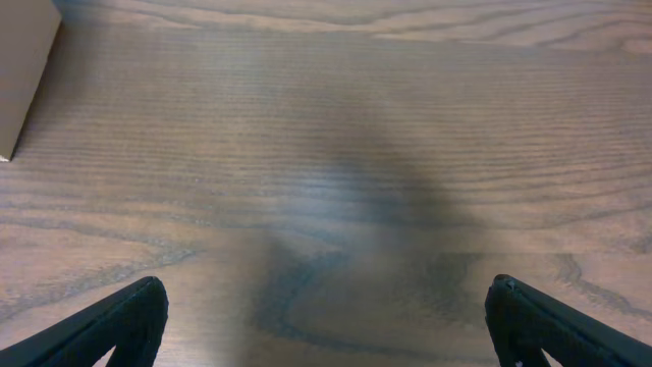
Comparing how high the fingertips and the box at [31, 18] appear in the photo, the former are lower.
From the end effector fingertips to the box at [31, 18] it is 28.0 centimeters.
